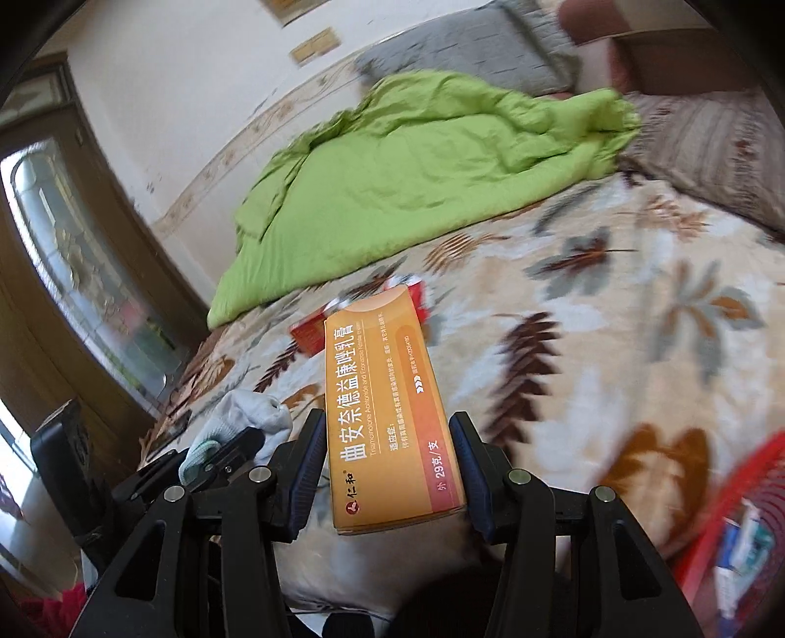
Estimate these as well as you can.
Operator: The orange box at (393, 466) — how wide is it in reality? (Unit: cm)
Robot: 4.2 cm.
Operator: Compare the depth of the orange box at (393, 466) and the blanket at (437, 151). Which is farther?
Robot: The blanket.
